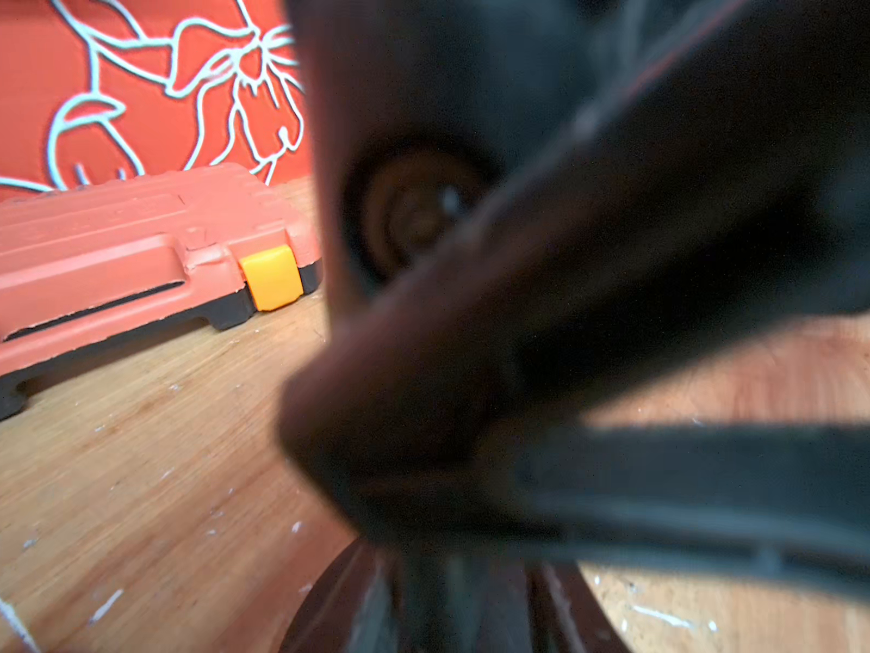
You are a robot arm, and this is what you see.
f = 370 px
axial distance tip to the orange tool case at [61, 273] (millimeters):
142
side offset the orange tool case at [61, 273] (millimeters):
left 238
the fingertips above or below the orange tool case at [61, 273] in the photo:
below
